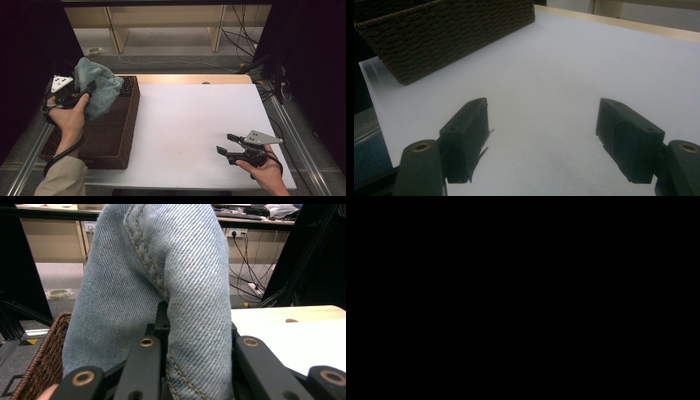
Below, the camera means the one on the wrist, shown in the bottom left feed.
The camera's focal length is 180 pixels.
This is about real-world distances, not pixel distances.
Q: Could you work out the distance between pixel (182, 229) and pixel (38, 299)?
A: About 134.8 centimetres, straight-line.
Q: Estimate the depth separation of pixel (6, 343) relative to pixel (182, 229).
A: About 100.5 centimetres.
Q: Pixel (143, 308) — depth?
A: I'd say 10.0 centimetres.
Q: Determine the distance from pixel (143, 308) to pixel (30, 280).
A: Roughly 126.1 centimetres.
Q: Depth of pixel (297, 230) from the viewer?
A: Pixel (297, 230) sits about 114.2 centimetres away.
